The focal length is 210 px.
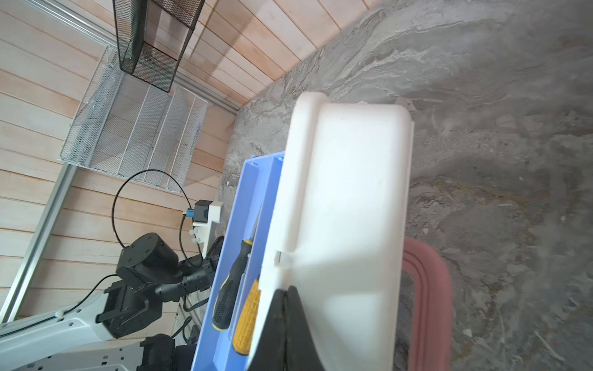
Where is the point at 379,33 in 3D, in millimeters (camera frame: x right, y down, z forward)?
(170, -243, 361)

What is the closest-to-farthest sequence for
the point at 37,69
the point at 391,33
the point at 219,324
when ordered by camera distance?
1. the point at 219,324
2. the point at 391,33
3. the point at 37,69

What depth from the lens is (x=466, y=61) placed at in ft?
0.79

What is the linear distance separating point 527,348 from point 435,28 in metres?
0.34

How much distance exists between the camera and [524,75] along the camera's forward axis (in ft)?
0.65

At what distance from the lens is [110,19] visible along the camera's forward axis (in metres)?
0.62

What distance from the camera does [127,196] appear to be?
0.72 meters

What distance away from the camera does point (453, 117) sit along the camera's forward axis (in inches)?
9.20

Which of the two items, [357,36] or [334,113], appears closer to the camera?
[334,113]

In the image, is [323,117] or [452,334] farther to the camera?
[452,334]

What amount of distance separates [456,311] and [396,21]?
1.265 ft

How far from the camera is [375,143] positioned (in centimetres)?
9.1

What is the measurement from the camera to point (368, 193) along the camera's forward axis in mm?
87

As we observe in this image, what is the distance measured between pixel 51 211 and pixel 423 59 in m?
0.95

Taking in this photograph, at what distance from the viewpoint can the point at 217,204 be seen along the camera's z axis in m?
0.36

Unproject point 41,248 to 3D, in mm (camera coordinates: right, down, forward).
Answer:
(-680, 178, 586)

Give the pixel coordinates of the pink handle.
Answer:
(426, 289)

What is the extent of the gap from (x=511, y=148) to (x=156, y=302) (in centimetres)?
50.4
